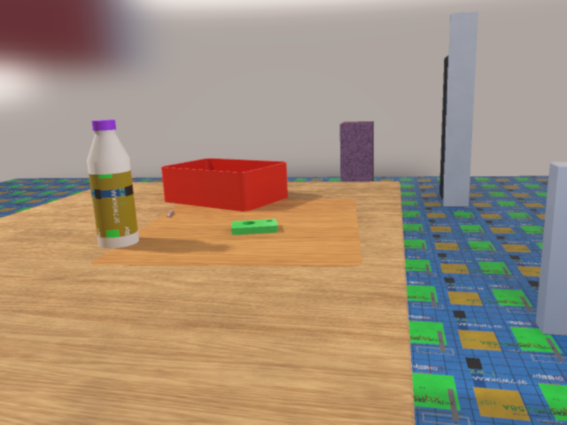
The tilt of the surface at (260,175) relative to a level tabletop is 90°.
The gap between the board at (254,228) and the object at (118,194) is 5 inches.
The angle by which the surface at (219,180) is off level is 90°.
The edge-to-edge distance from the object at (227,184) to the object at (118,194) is 8 inches.
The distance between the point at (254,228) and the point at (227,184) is 7 inches.
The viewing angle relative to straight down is 77°.
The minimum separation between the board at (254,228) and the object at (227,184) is 4 inches.
